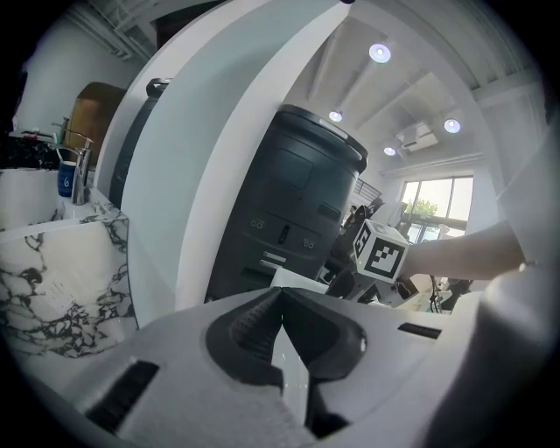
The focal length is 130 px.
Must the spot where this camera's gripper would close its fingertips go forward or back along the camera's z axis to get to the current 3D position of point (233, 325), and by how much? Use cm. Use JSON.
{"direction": "back", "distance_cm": 5.4}

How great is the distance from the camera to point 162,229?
0.682 feet

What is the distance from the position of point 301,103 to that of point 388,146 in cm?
444.7

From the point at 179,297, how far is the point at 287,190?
0.483 metres

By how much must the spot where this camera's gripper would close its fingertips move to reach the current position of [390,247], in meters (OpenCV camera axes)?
(0.149, -0.018, 0.043)

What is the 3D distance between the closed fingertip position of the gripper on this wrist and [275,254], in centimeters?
43.4

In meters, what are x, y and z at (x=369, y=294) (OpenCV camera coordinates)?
(0.149, 0.119, 0.177)

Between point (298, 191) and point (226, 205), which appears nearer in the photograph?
point (226, 205)

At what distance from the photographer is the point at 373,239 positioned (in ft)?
0.534

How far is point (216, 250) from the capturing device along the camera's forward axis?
1.453 ft

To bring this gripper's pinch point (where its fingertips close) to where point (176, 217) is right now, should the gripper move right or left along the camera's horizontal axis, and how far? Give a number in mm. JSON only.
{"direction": "left", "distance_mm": 197}

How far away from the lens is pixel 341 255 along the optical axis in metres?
1.030

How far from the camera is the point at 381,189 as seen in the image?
5.747m

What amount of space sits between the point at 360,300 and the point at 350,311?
0.571 ft

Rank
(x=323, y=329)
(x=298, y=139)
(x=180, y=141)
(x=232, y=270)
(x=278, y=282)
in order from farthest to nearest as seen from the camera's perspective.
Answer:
1. (x=232, y=270)
2. (x=298, y=139)
3. (x=278, y=282)
4. (x=180, y=141)
5. (x=323, y=329)

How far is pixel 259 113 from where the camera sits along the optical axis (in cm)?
27.5

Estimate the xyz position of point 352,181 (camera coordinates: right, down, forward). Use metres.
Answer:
(0.338, -0.191, 0.556)

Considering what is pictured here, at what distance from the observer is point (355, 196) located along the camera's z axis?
5.967 m

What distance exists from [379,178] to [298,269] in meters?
7.476

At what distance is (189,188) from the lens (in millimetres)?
198

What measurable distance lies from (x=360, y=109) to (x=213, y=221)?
698.5 cm

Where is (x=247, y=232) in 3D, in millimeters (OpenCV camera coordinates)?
(-127, 39, 506)

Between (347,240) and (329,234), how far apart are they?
663mm

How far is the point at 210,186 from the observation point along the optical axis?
235 mm

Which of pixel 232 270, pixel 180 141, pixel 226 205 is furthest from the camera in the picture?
pixel 232 270

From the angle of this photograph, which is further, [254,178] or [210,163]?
[254,178]

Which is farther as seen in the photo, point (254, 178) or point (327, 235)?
point (327, 235)
